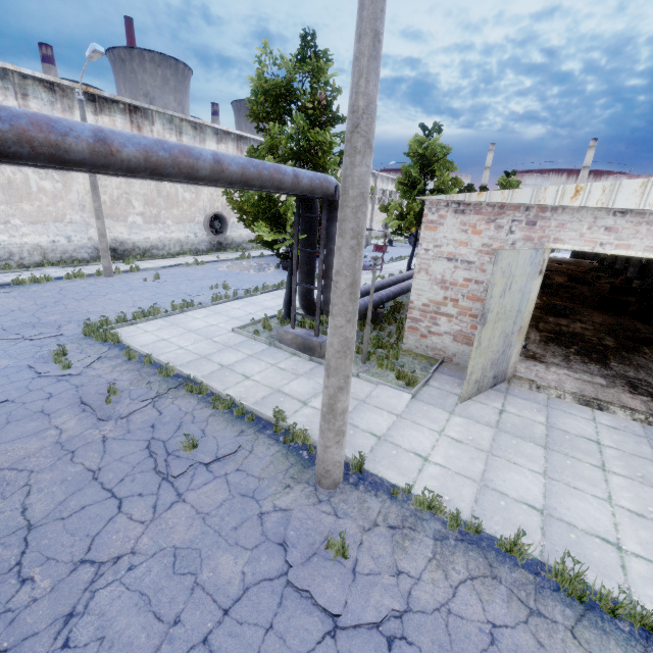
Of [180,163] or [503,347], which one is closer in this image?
[180,163]

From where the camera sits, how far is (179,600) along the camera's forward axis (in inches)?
155

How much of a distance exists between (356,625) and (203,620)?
1.77 meters

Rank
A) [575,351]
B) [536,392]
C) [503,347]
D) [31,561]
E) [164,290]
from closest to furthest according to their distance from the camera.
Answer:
[31,561] → [503,347] → [536,392] → [575,351] → [164,290]

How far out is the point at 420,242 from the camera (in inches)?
410

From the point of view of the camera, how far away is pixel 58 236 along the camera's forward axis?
19.7m

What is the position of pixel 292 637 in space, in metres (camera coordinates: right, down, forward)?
(-0.39, 3.50, 3.68)

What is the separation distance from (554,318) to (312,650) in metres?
17.7

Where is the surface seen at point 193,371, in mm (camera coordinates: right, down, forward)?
(-3712, 1266, 9102)

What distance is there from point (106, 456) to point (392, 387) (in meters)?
6.53

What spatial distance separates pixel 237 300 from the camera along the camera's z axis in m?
15.9

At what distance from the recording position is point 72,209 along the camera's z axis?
20.0 m

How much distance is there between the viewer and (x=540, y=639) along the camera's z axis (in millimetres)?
3822

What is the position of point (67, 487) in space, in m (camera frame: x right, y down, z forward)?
(-4.21, 2.62, 5.32)

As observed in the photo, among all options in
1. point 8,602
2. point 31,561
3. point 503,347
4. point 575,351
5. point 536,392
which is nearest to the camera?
point 8,602

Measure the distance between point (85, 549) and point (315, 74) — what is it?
39.1ft

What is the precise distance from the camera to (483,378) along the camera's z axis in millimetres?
8594

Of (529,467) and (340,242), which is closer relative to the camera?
(340,242)

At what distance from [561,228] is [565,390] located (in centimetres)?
456

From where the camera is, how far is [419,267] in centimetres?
1064

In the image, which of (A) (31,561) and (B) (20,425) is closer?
(A) (31,561)

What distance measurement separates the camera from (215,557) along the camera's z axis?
4.44 m

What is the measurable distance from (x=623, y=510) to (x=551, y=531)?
5.41 feet
